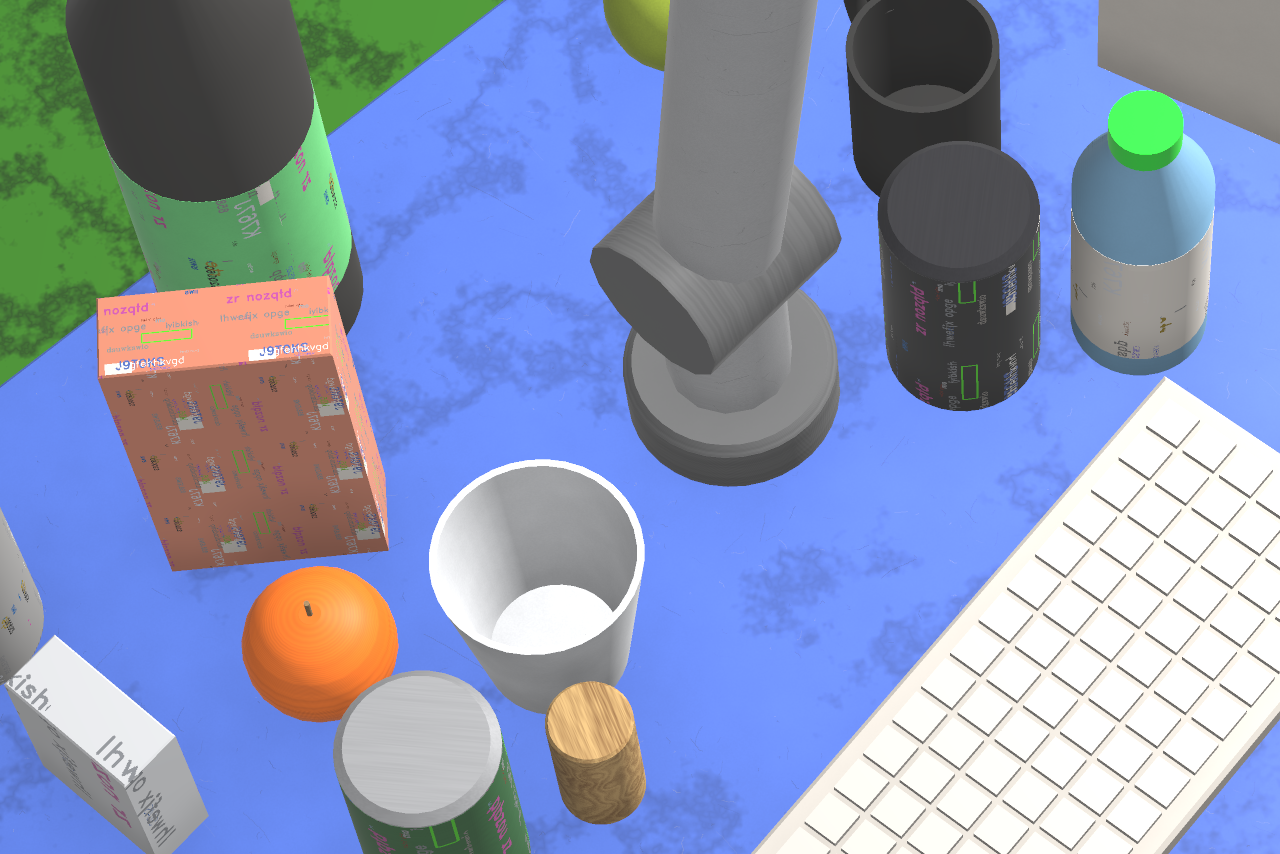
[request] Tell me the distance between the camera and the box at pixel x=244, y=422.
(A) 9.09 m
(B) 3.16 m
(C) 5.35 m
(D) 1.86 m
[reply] (D) 1.86 m
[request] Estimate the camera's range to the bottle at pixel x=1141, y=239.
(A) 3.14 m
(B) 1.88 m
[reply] (B) 1.88 m
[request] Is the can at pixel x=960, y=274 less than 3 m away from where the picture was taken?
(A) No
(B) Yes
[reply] (B) Yes
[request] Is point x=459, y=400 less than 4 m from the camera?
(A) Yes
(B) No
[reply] (A) Yes
